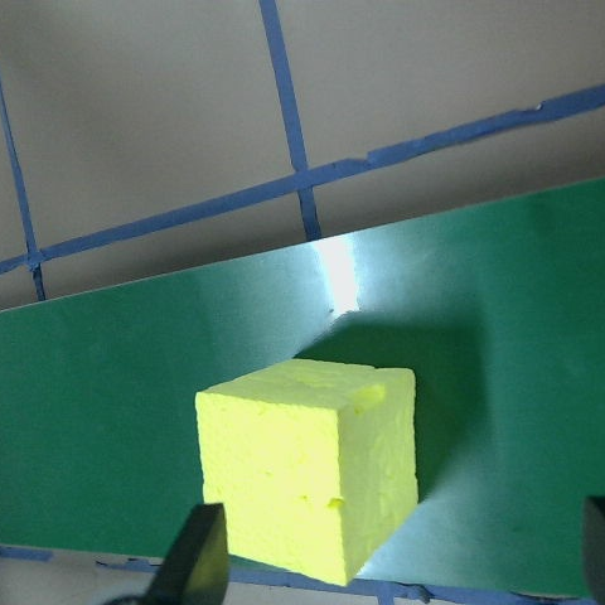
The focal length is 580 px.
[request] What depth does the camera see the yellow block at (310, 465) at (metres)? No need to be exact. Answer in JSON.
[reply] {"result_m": 0.20}
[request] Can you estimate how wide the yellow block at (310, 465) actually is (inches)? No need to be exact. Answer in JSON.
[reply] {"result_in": 3}
